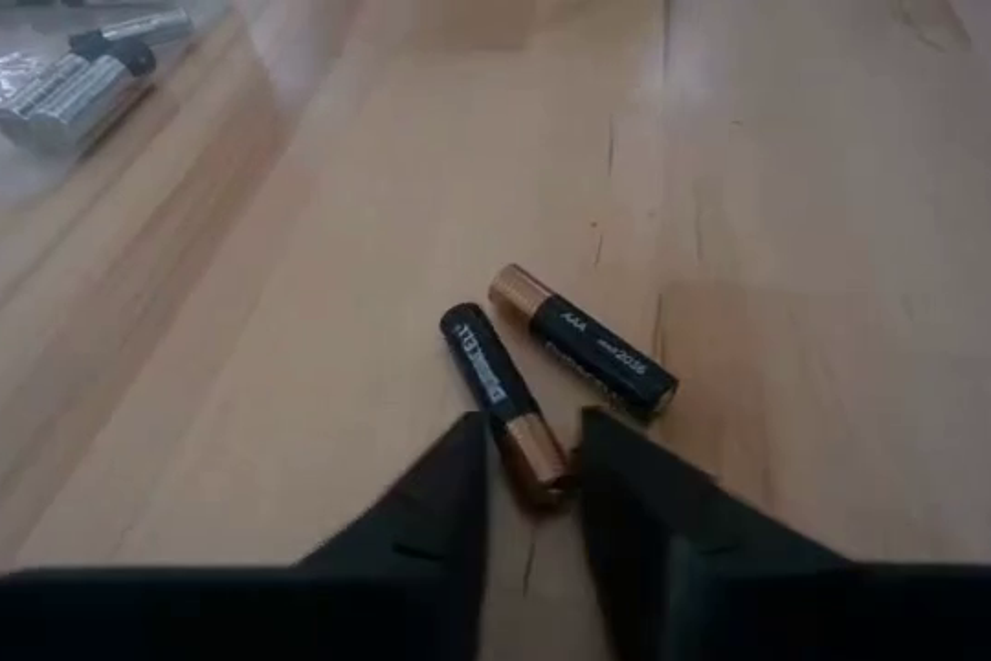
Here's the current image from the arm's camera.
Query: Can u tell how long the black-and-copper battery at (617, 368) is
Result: 4.4 cm
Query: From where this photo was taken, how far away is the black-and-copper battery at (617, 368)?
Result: 10.9 cm
